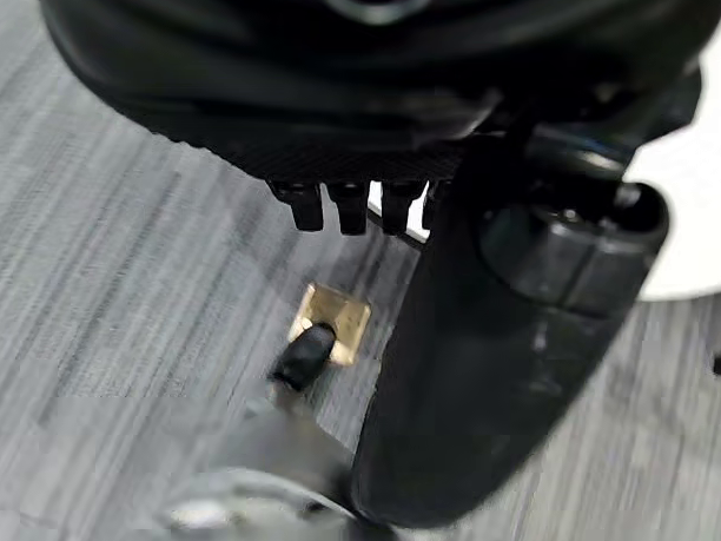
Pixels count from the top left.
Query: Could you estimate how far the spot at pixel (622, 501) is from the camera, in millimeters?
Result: 673 mm.
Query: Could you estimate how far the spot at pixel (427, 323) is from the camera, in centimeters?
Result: 6.2 cm.
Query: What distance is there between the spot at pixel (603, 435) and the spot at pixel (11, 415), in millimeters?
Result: 1058 mm.
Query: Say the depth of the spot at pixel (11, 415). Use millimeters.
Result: 591 mm.
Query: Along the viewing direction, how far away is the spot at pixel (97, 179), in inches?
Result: 25.7 in.
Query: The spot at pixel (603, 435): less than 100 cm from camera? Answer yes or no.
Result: Yes.
